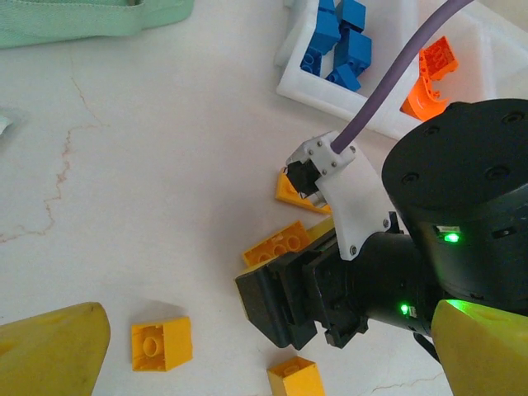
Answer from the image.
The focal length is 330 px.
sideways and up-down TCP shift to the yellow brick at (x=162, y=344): Left by 7.5 centimetres, down by 12.1 centimetres.
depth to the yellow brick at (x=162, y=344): 22.9 centimetres.
